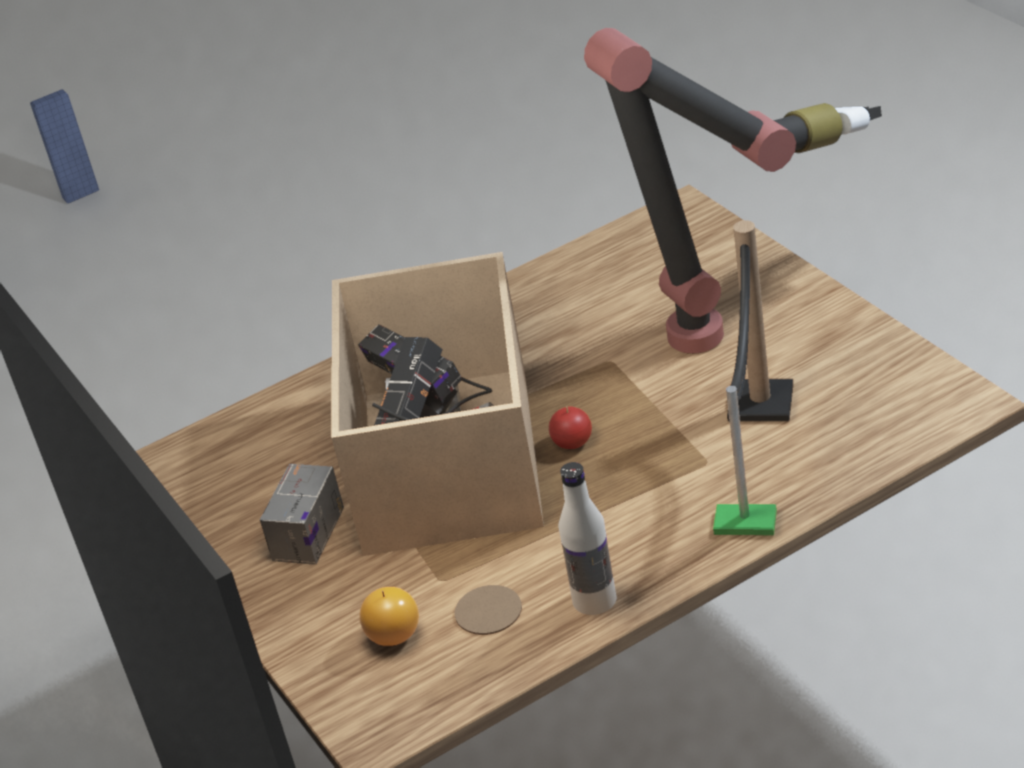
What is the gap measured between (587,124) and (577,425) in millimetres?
2243

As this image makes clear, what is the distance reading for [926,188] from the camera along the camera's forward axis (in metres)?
4.55

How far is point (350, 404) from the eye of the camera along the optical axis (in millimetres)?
2863

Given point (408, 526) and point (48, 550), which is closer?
point (408, 526)

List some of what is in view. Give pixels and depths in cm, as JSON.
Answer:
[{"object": "coaster", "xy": [488, 609], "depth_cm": 267.6}, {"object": "bottle", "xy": [585, 546], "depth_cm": 256.8}]

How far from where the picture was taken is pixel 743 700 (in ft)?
11.16

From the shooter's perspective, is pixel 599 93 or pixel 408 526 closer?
pixel 408 526

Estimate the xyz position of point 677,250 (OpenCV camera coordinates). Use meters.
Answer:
(0.247, -0.199, 2.951)

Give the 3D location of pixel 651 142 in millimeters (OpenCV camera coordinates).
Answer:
(199, -345, 2822)

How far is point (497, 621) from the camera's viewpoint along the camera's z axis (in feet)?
8.71

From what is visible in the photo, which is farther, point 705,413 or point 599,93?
point 599,93

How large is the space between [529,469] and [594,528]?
0.20 metres

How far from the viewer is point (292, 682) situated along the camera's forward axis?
2.63 metres

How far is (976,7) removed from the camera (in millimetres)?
5178

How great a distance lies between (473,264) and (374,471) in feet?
1.35

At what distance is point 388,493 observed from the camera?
2.74 metres

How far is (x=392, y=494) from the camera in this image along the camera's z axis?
2739 mm

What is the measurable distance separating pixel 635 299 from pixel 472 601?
2.334 feet
